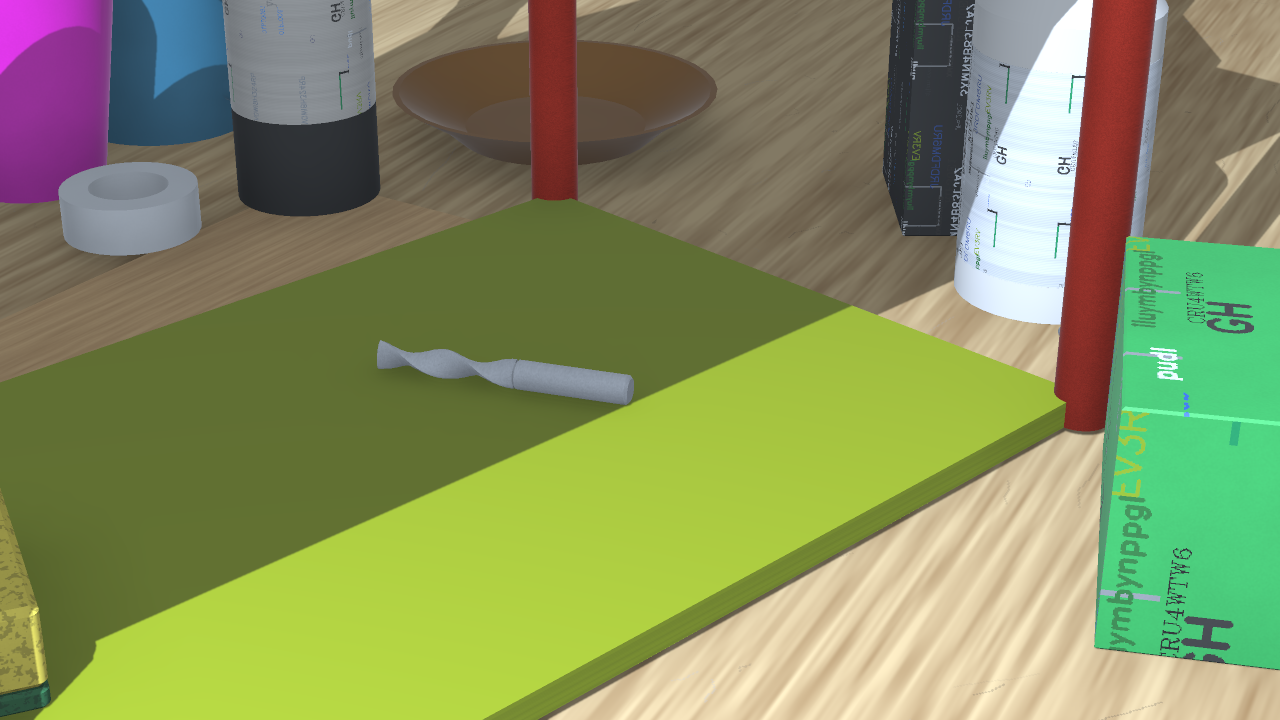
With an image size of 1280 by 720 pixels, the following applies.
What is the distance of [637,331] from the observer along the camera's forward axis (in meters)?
0.755

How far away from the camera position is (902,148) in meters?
0.867

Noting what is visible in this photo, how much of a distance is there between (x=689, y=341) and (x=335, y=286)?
0.456 feet

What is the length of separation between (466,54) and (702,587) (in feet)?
1.574

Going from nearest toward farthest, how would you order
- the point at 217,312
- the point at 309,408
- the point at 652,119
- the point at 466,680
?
the point at 466,680 → the point at 309,408 → the point at 217,312 → the point at 652,119

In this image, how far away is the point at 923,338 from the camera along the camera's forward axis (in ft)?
2.464

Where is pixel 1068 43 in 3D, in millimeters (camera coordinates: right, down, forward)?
(150, -111, 744)

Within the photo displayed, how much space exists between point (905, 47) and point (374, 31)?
1.197 ft

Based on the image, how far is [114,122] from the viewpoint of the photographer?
3.144ft

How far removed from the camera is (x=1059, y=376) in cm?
70.6

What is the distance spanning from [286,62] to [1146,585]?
0.427 m

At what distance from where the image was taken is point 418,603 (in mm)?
592

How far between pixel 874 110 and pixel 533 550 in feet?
1.485

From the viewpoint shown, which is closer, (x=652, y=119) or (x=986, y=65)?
(x=986, y=65)

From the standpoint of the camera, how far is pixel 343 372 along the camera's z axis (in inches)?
28.50

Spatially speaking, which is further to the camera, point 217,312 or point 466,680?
point 217,312

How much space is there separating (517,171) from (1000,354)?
0.857 feet

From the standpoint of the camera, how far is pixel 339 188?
87.7 centimetres

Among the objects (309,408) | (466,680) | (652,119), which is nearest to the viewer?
(466,680)

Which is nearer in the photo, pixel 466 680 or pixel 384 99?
pixel 466 680

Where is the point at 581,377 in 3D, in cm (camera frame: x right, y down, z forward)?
(-1.9, 0.6, 70.1)

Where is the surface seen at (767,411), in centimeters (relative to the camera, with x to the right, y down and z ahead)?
(4.2, 1.7, 69.9)

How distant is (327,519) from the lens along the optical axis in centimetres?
63.4
